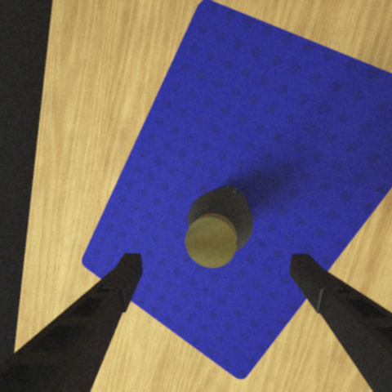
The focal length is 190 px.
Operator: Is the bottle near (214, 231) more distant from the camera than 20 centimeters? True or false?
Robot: False.
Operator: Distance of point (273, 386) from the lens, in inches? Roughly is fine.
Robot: 11 inches.
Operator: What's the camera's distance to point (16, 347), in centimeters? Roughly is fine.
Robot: 40 centimeters.
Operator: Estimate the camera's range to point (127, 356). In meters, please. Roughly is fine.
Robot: 0.34 meters.
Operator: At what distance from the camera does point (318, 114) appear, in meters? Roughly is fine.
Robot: 0.24 meters.
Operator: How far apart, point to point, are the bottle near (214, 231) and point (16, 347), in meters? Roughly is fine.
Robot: 0.57 meters.
